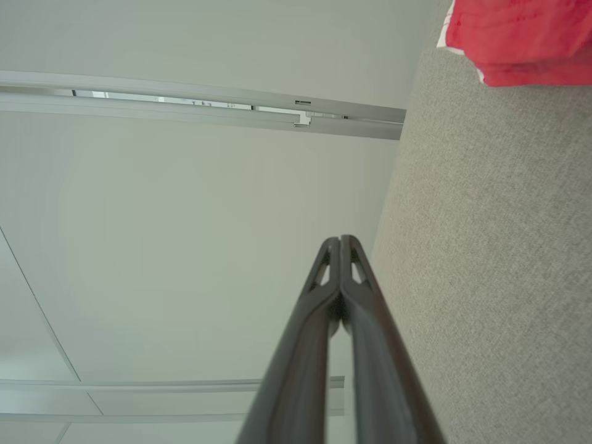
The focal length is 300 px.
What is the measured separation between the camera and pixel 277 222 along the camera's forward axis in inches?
31.79

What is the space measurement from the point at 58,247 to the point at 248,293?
518 mm

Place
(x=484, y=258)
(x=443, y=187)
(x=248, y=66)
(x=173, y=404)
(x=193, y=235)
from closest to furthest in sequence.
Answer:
1. (x=484, y=258)
2. (x=443, y=187)
3. (x=248, y=66)
4. (x=193, y=235)
5. (x=173, y=404)

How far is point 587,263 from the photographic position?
119 mm

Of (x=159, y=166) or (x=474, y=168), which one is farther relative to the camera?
(x=159, y=166)

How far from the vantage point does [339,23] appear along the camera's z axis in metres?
0.586

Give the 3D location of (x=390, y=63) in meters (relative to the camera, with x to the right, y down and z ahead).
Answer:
(0.199, -0.337, 0.620)

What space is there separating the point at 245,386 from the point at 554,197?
4.151 ft

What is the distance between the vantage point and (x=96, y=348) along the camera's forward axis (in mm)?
1072

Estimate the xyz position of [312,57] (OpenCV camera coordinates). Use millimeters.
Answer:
(35, -340, 618)

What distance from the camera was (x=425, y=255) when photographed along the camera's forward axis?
0.267 m

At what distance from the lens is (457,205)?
220 mm

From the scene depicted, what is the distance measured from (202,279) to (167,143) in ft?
1.297

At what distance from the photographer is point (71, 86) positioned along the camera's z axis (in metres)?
0.650

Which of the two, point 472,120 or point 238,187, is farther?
point 238,187

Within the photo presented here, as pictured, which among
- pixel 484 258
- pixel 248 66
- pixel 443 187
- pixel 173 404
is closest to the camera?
pixel 484 258

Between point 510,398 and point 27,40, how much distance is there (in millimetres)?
917

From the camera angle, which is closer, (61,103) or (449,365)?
(449,365)

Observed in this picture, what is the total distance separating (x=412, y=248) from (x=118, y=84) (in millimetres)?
671

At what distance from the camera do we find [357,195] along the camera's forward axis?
76.6 cm

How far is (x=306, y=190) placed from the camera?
0.761 metres

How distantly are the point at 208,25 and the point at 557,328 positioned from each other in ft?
2.298

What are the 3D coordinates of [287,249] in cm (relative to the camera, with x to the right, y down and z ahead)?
(-2.4, 7.8, 85.1)
